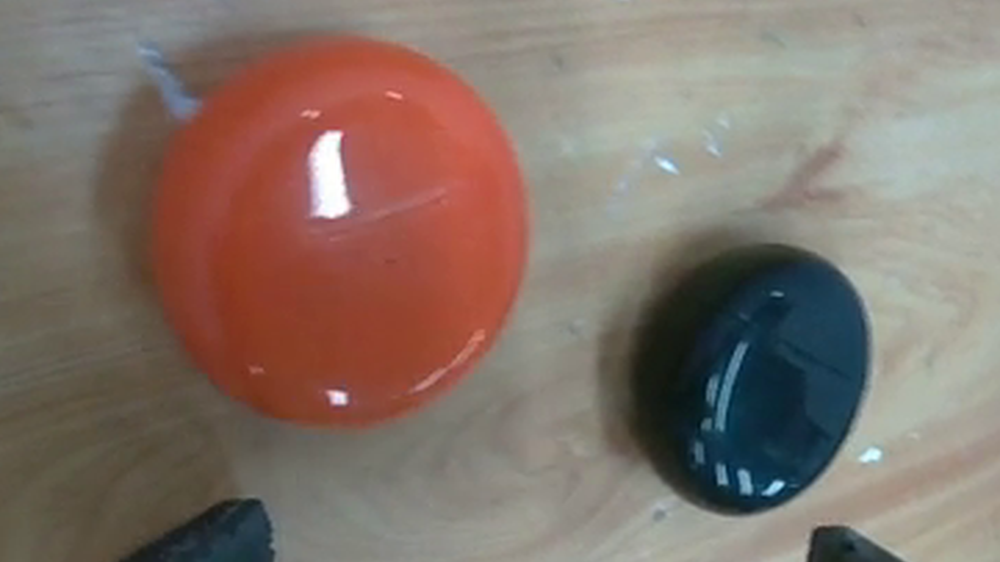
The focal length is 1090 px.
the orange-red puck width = 4.8 centimetres
